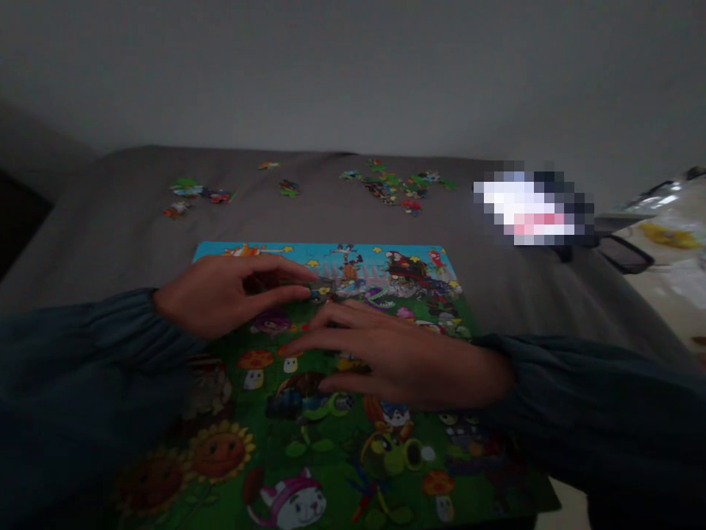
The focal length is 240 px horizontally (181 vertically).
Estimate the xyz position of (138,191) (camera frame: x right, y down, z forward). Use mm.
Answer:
(-277, -126, 283)

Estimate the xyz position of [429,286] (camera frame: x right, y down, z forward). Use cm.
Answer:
(8.7, 3.3, 27.9)

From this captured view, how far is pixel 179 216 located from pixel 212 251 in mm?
81

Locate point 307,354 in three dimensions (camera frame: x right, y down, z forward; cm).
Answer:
(-4.2, 10.8, 21.0)

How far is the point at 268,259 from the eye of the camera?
0.562 feet

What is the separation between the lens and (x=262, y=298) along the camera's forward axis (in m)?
0.180

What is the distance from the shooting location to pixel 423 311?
25.7 cm

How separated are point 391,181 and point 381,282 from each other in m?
0.237

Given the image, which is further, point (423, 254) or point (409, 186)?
point (409, 186)

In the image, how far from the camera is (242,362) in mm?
193

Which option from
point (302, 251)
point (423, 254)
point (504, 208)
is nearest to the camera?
point (302, 251)

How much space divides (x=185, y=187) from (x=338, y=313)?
30.3cm

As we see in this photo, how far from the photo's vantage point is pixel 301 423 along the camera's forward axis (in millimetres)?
176

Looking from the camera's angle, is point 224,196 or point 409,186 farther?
point 409,186

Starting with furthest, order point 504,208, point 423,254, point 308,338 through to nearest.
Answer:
point 504,208 → point 423,254 → point 308,338

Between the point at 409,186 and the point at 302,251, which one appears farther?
the point at 409,186

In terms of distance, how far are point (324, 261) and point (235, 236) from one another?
0.114m

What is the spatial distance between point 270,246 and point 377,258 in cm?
13.0

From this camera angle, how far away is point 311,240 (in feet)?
0.944

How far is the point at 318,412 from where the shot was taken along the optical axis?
0.597 feet

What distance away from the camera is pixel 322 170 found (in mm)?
370

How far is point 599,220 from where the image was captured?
941 millimetres

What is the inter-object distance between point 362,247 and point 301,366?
0.183 m
